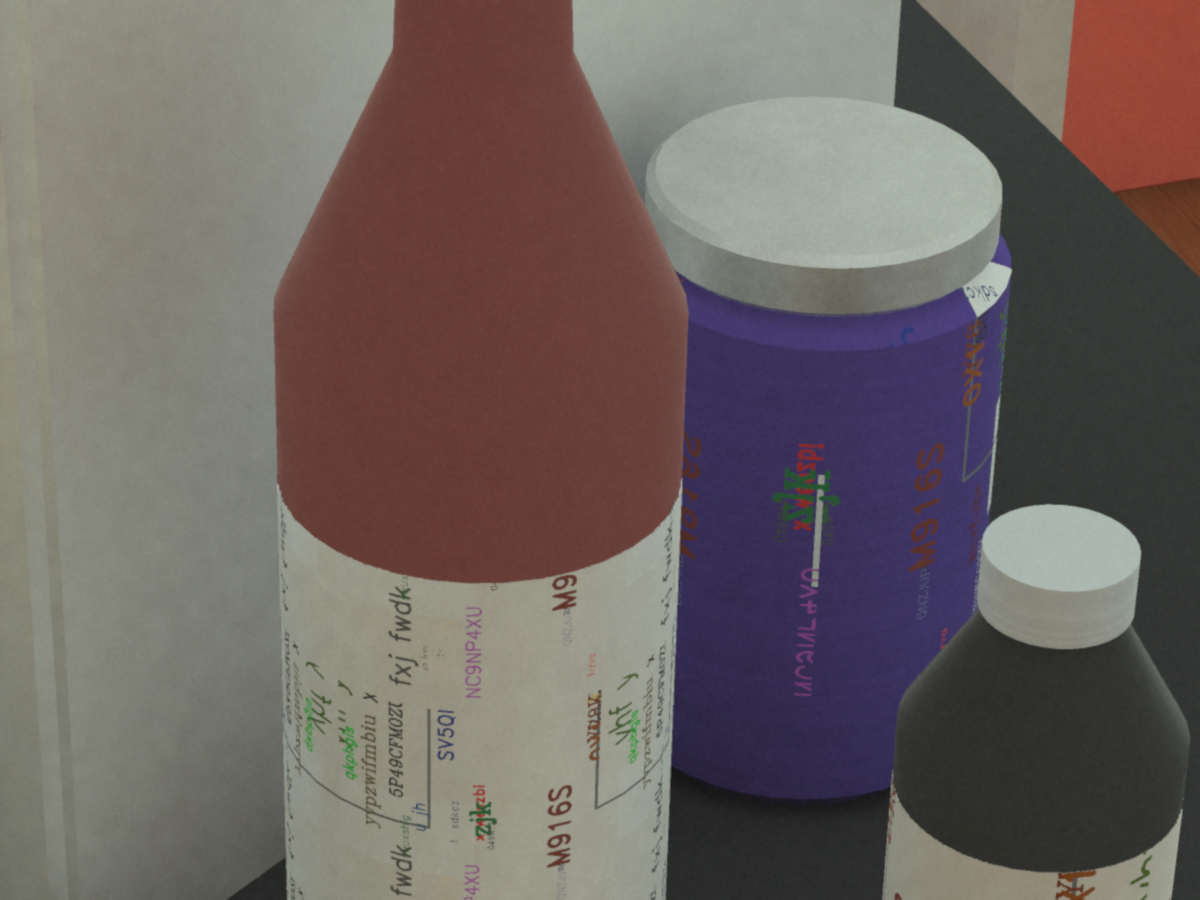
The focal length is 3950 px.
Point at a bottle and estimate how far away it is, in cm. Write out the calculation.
Position in the image: (1041, 731)
Endpoints: (903, 696), (1185, 719)
Apparent size = sqrt((1185 - 903)^2 + (719 - 696)^2) = 283 px
Physical size ≈ 5.5 cm
Depth = focal length * physical size / apparent size = 3950 * 5.5 / 283 = 76.8 cm
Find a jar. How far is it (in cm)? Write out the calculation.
Position in the image: (826, 429)
Endpoints: (821, 97), (854, 798)
Apparent size = sqrt((854 - 821)^2 + (798 - 97)^2) = 702 px
Physical size ≈ 15.9 cm
Depth = focal length * physical size / apparent size = 3950 * 15.9 / 702 = 89.5 cm
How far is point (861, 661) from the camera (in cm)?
88.0
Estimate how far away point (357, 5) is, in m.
0.798
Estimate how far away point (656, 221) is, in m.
0.852
